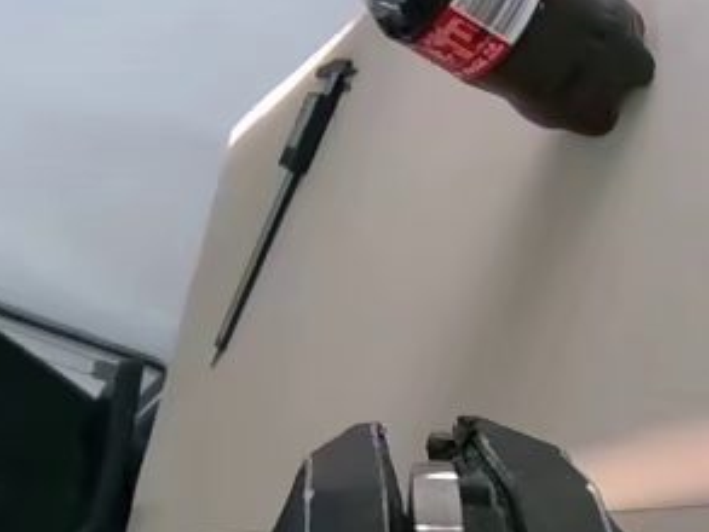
| the surface at (519,455)/the surface at (410,392) farther from lens | The surface at (410,392). |
| farther target (the surface at (669,511), the surface at (693,90)) | The surface at (693,90). |
| depth to the surface at (323,223) | 0.634 meters. |
| viewer distance to the surface at (371,6) | 0.383 meters. |
